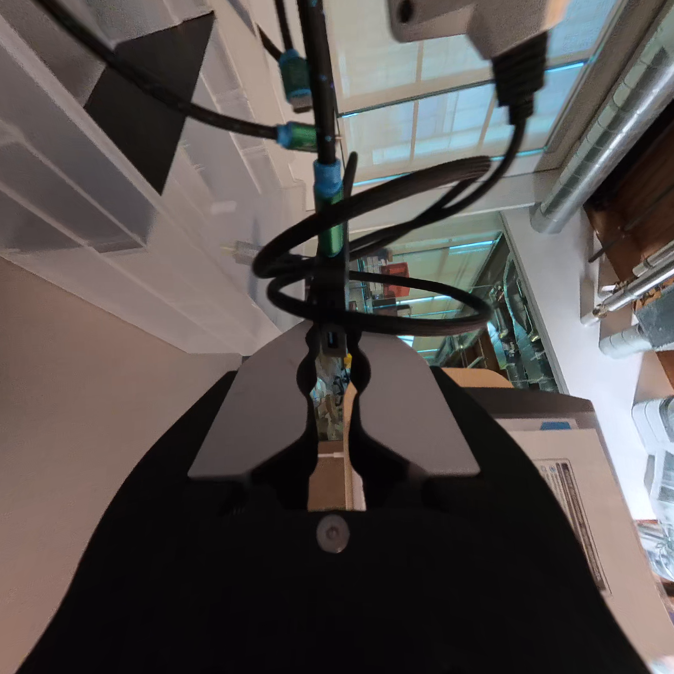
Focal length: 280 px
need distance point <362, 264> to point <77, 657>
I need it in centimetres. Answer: I'd say 387.2 cm.
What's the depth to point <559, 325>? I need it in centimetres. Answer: Depth: 256.9 cm.
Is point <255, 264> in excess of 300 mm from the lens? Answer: nope
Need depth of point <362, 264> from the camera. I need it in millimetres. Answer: I'd estimate 3758 mm.
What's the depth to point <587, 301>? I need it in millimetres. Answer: That's 2600 mm.
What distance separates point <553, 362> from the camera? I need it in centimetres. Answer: Approximately 250.8 cm.
